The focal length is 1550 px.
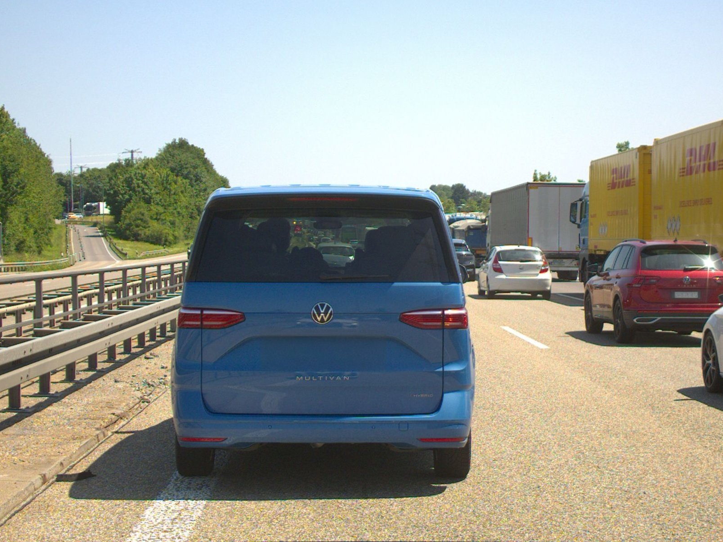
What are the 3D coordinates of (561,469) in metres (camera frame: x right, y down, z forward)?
(1.34, 1.32, 10.36)

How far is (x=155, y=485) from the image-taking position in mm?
9648

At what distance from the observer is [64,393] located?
1435cm

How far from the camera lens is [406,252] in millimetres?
9213

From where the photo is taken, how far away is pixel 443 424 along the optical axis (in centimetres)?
935

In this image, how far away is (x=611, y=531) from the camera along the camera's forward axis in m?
8.23

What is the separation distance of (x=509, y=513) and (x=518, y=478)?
1395 mm

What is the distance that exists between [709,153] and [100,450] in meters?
23.8

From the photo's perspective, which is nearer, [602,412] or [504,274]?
[602,412]

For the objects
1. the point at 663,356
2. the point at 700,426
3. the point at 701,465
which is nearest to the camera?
the point at 701,465

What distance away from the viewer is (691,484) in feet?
32.1

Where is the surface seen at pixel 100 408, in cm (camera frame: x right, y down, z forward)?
(-227, 119, 1349)

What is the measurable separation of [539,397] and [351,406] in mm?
6317

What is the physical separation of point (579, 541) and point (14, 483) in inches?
135

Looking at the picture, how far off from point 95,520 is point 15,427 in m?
3.51

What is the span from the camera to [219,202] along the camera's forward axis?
9.36 meters

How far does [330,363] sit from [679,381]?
8.96 meters

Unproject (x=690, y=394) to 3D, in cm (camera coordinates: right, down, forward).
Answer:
(333, 125, 1565)

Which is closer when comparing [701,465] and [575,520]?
[575,520]

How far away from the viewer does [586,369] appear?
1882 cm

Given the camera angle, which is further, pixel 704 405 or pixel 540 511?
pixel 704 405

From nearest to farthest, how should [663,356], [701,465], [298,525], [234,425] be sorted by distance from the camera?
[298,525] < [234,425] < [701,465] < [663,356]

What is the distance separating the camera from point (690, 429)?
12.8 meters
